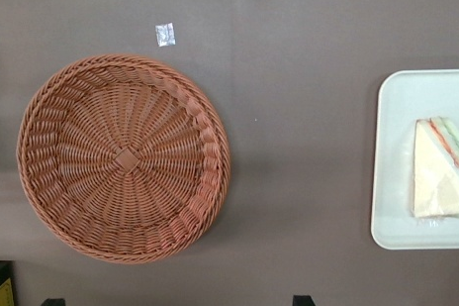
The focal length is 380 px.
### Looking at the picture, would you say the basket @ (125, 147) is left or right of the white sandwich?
left

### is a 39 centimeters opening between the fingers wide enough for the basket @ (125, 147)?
Yes

